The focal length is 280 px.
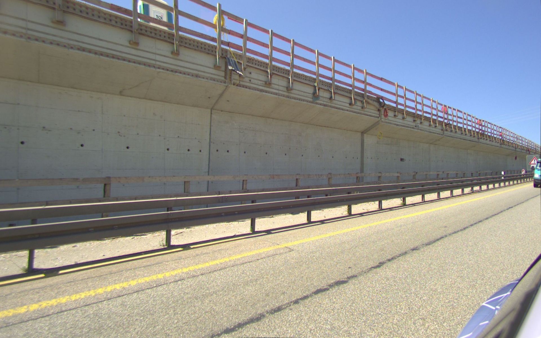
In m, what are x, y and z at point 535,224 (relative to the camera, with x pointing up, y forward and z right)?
(-1.50, 7.44, 7.15)

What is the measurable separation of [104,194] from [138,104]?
276 cm

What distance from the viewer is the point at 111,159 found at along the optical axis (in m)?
8.02

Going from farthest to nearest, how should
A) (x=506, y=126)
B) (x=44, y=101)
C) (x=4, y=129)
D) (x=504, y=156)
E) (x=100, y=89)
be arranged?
(x=504, y=156) > (x=506, y=126) > (x=100, y=89) > (x=44, y=101) > (x=4, y=129)

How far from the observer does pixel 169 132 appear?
9.11m

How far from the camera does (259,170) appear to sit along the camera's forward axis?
11.5m

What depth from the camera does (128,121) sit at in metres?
8.34

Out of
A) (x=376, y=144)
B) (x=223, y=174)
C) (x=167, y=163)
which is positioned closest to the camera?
(x=167, y=163)

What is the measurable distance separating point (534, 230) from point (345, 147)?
919 centimetres

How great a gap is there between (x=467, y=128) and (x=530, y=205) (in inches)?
685

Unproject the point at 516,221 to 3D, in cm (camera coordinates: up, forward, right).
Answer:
(-150, 776, 693)

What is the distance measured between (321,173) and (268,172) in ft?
11.4

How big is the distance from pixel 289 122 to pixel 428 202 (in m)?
6.87

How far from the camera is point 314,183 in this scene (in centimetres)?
1358

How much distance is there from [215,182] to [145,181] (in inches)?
130

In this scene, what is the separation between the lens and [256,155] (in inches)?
448

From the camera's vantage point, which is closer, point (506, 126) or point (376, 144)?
point (376, 144)

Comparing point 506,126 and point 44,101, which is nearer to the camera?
point 44,101

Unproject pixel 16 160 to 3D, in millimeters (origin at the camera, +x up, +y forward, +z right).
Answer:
(124, 6735, -6024)

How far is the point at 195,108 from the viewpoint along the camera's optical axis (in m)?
9.73

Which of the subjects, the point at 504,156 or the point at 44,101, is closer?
the point at 44,101

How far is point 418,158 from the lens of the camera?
20980 mm

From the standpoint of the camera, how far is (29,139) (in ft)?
22.5
